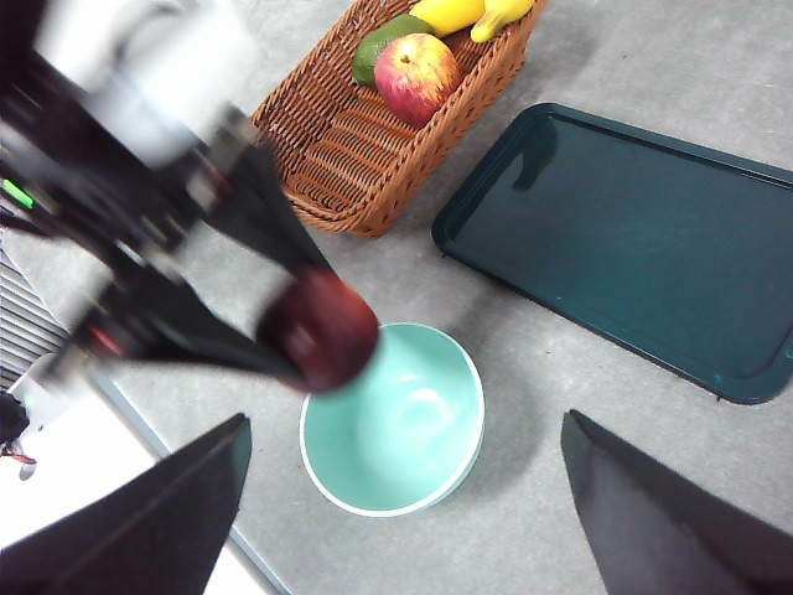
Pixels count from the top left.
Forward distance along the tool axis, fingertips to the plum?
In the pointing direction, the distance still to close between the jaws and the plum is 10.6 centimetres.
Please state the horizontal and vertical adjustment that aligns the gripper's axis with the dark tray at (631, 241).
Aligning the claw with the dark tray at (631, 241) in the tool frame takes 15.9 centimetres to the right and 3.5 centimetres down.
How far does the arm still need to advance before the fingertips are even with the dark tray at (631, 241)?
Depth-wise, along the approach, the dark tray lies in front of the fingers by 27.9 centimetres.
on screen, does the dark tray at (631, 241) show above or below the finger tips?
The dark tray at (631, 241) appears above the finger tips in the camera image.
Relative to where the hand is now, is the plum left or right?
Aligning the TCP with the plum requires a shift to the left.
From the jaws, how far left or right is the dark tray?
The lateral offset of the dark tray from the gripper fingertips is 15.9 centimetres to the right.
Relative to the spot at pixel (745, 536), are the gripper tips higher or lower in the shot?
In the shot, the gripper tips appear higher than the spot at pixel (745, 536).
